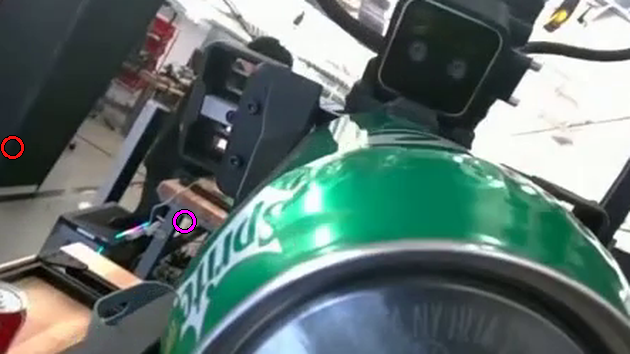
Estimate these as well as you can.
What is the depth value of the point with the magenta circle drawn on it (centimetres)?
about 194 centimeters

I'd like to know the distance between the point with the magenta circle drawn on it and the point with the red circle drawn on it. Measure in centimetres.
about 154 centimeters

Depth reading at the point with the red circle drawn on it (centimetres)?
about 280 centimeters

